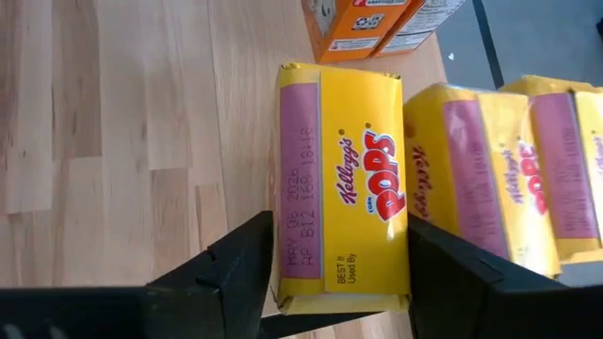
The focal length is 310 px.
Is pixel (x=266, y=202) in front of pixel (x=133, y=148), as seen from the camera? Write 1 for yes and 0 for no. 1
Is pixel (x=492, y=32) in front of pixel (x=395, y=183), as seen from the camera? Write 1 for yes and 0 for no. 0
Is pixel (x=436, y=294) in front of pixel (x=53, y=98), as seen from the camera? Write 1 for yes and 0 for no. 1
